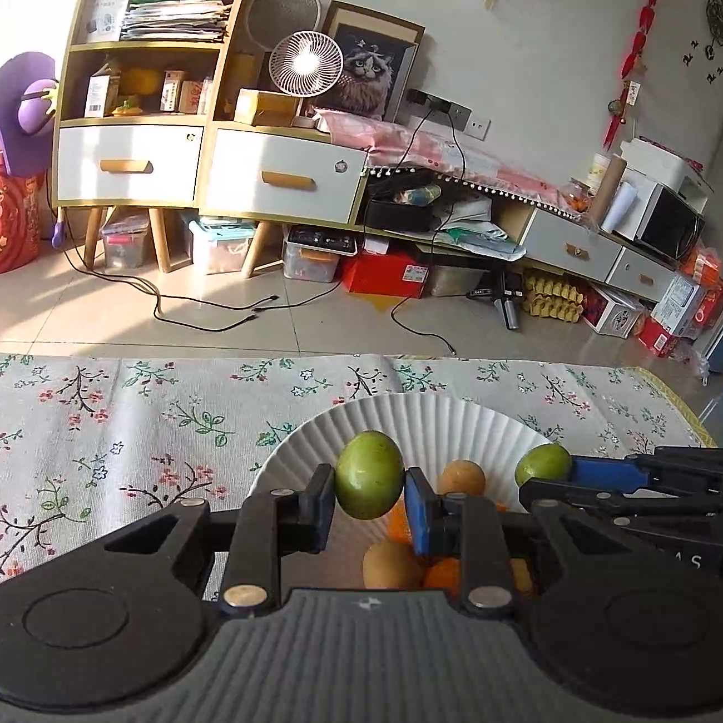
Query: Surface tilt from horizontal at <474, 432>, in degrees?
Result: 28
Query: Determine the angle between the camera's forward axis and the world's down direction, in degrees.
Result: 55
